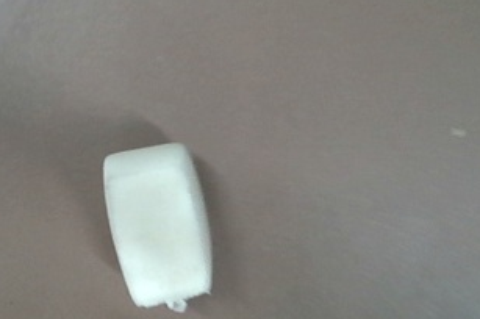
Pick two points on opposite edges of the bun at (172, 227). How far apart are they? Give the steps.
Actual size: about 3.7 cm
Edges: (113, 239), (208, 221)
Apparent size = sqrt((208 - 113)^2 + (239 - 221)^2) = 97 px
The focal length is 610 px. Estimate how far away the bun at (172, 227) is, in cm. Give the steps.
Distance from the camera = focal length * actual size / apparent size = 610 * 3.7 / 97 = 23.3 cm
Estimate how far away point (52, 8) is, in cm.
26.7
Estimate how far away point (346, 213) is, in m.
0.269
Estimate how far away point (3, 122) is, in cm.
27.0
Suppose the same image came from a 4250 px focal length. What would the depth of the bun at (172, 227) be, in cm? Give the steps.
Distance from the camera = focal length * actual size / apparent size = 4250 * 3.7 / 97 = 162.1 cm
